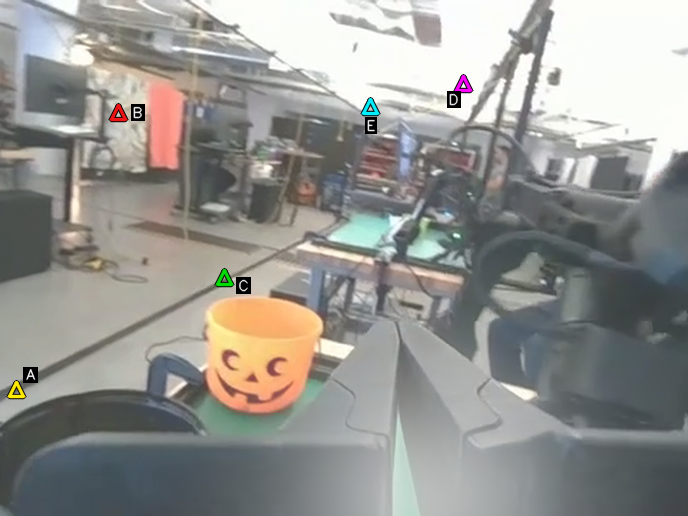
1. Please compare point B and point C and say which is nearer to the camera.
Point C
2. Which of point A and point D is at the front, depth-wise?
Point A
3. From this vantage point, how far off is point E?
Roughly 17.8 ft
